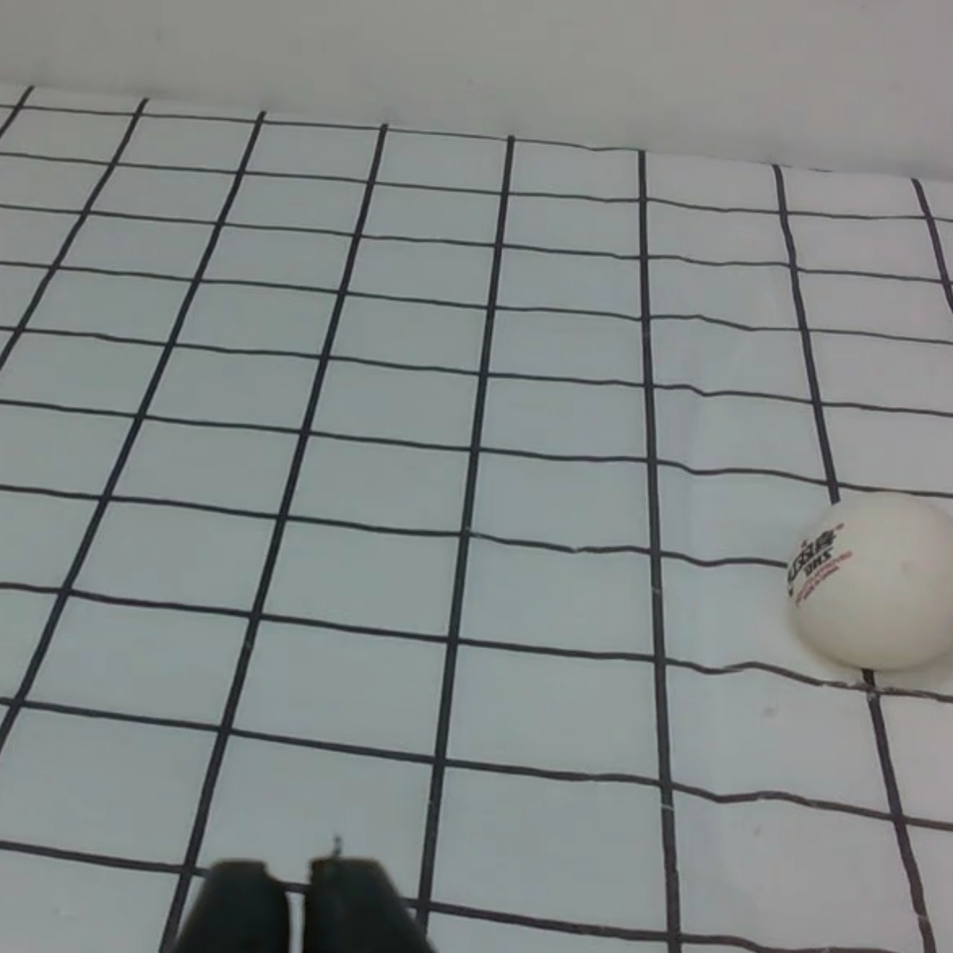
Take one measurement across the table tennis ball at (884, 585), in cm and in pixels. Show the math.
True span ≈ 3.9 cm
Endpoints: (884, 494), (884, 668)
Span in pixels = 668 - 494 = 174 px
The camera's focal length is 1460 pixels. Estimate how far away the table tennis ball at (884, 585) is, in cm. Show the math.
Distance = focal length × true span / span in pixels = 1460 × 3.9 / 174 = 32.7 cm
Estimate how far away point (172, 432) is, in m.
0.407
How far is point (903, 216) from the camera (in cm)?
50.5
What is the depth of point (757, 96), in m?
0.530
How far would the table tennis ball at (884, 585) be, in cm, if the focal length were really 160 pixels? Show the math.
Distance = focal length × true span / span in pixels = 160 × 3.9 / 174 = 3.6 cm
